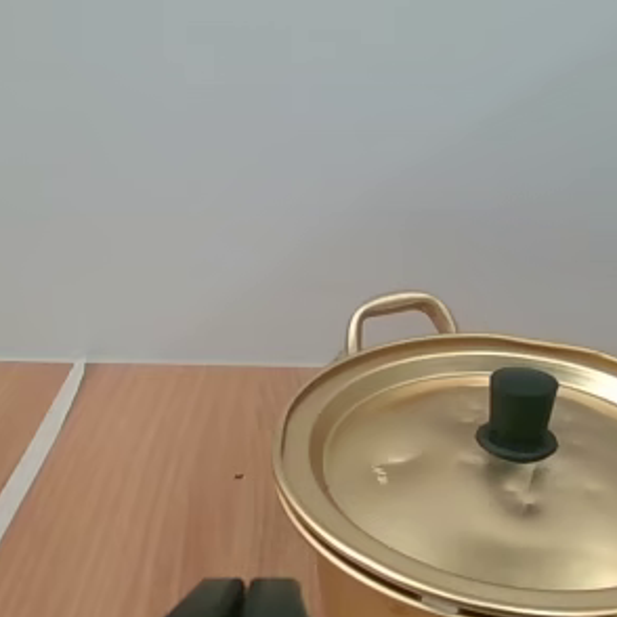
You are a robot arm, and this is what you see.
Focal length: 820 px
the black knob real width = 2 cm
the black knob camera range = 27 cm
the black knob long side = 3 cm
